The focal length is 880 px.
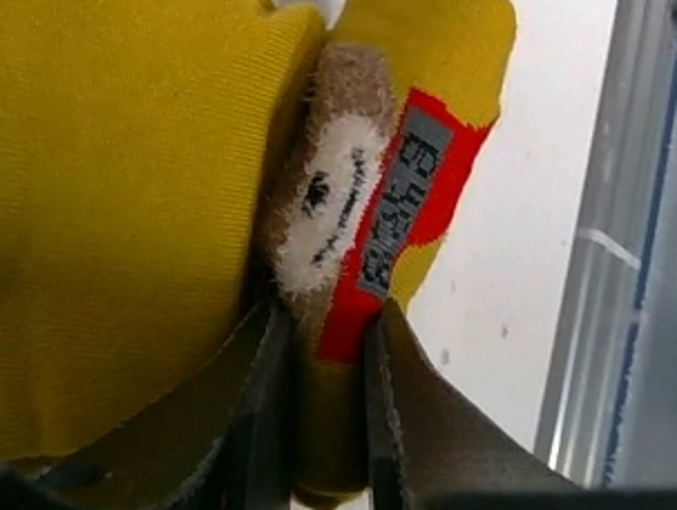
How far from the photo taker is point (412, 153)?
137 millimetres

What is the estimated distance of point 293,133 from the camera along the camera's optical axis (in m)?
0.142

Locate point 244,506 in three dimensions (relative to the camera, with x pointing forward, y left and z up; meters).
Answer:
(0.082, 0.009, -0.023)

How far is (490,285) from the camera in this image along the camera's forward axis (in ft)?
0.846

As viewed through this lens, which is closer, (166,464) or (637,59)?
(166,464)

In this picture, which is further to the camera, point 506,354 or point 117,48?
point 506,354

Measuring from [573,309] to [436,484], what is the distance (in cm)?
25.7

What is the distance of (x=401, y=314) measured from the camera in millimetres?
133

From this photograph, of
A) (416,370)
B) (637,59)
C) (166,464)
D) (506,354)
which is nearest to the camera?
(166,464)

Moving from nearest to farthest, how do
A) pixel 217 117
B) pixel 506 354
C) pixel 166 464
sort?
1. pixel 166 464
2. pixel 217 117
3. pixel 506 354

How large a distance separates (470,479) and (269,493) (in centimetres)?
3.4

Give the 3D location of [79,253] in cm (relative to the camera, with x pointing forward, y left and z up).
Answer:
(12.0, 3.5, 0.0)

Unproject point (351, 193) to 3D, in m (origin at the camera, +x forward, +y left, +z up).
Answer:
(0.134, -0.002, 0.009)

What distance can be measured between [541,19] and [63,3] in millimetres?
185

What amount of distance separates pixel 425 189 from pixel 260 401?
0.177 ft

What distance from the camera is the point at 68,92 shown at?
0.115 metres

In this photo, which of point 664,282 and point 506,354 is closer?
point 506,354

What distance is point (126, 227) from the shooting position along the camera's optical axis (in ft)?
0.403

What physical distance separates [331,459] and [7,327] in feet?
0.159

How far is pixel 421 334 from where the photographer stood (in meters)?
0.225

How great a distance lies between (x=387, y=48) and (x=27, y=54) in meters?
0.057

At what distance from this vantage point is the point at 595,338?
342 millimetres

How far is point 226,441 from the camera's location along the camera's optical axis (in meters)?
0.086
